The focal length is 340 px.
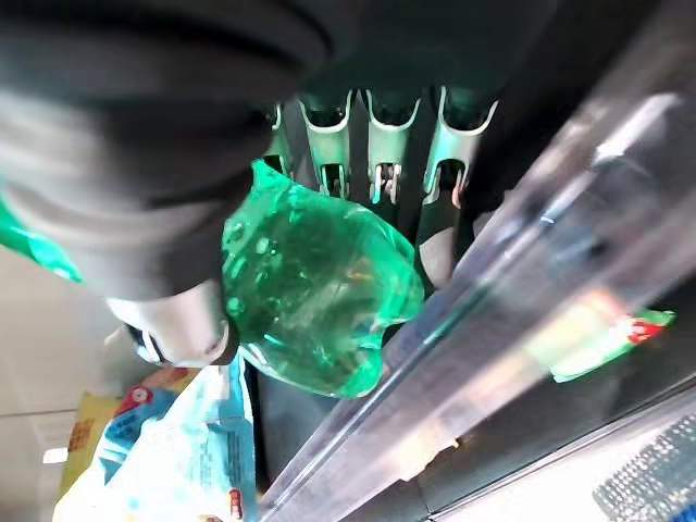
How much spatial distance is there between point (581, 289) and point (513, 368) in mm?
46

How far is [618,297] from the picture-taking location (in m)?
0.12

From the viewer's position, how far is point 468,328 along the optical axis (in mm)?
145

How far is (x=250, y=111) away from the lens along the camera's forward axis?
0.180ft

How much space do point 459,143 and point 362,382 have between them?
84 millimetres

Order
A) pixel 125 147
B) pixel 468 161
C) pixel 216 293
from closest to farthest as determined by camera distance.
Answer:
pixel 125 147, pixel 216 293, pixel 468 161

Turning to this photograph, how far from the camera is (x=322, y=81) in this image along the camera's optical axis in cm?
6.9

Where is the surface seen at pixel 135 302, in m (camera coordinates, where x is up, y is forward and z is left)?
(-0.005, 0.073, 0.042)

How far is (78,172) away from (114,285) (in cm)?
2.7

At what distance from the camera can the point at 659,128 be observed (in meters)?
0.09

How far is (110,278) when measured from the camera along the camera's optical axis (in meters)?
0.07

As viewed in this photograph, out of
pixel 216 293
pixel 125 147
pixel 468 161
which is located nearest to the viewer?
pixel 125 147

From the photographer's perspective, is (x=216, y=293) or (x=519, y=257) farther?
(x=519, y=257)

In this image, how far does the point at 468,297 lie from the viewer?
0.450 ft

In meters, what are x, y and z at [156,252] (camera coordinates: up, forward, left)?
(0.004, 0.061, 0.031)

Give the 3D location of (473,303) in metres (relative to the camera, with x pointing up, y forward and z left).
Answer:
(-0.011, 0.137, -0.057)

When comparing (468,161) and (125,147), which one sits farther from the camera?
(468,161)

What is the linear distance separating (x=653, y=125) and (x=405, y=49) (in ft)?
0.25

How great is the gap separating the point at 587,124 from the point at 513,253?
4.4 centimetres

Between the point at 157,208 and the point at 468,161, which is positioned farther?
the point at 468,161

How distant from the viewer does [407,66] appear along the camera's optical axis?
0.228ft

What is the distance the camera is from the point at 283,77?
5.4 cm
